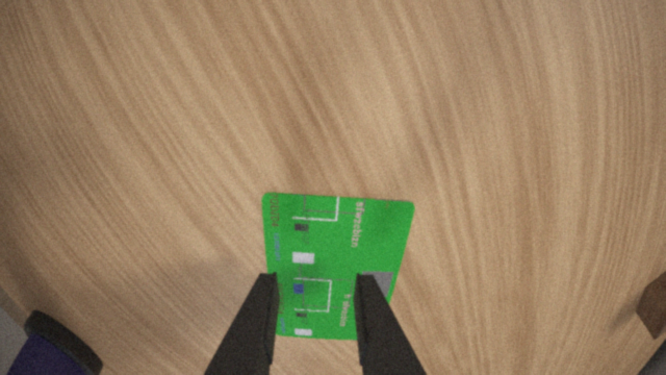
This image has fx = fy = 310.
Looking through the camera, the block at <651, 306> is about 133 millimetres away.
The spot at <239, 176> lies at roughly 101 millimetres from the camera.
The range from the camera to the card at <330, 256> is 116 millimetres.
